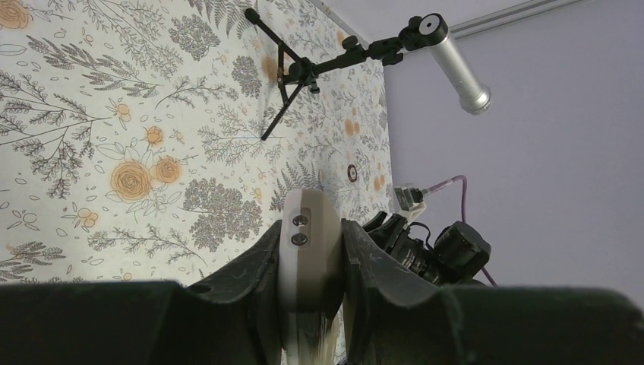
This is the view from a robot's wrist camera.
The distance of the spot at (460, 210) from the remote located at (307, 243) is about 839 mm.
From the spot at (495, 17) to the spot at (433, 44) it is 557 mm.
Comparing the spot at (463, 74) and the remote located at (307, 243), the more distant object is the spot at (463, 74).
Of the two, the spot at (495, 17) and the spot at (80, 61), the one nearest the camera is the spot at (80, 61).
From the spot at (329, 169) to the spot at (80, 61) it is 433 mm.
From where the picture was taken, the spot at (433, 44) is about 393 mm away.
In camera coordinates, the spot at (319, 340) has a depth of 106 mm.
